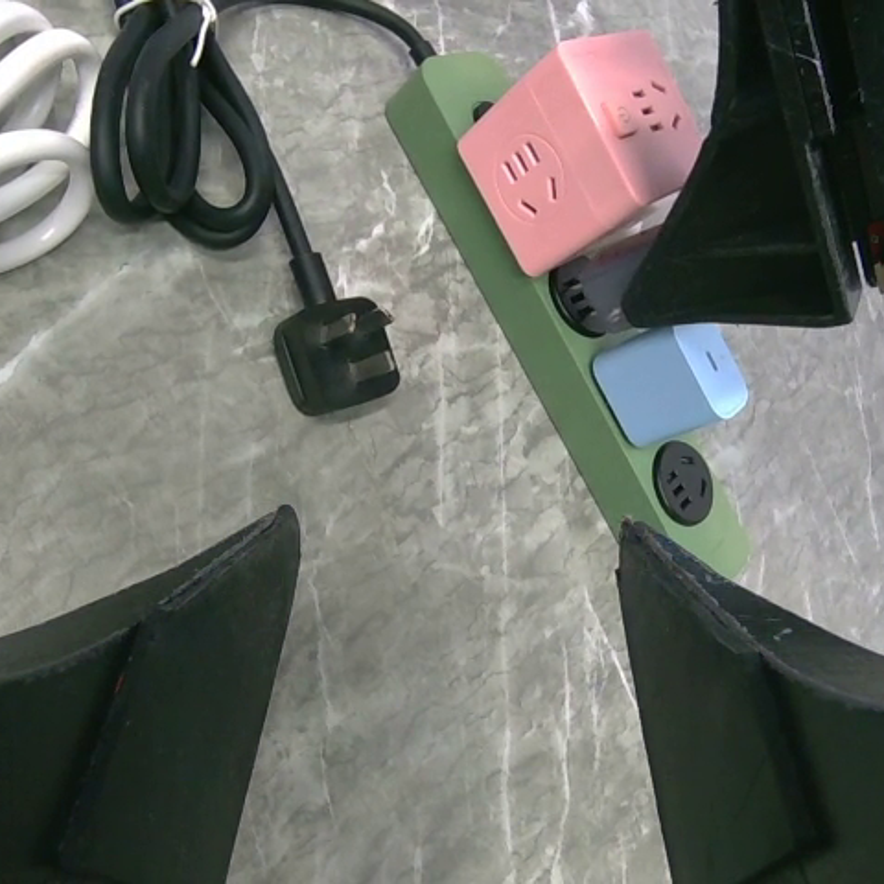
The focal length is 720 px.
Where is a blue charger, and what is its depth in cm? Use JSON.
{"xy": [669, 382], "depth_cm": 26.4}
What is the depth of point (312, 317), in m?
0.234
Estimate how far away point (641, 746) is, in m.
0.296
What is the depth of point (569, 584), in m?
0.295
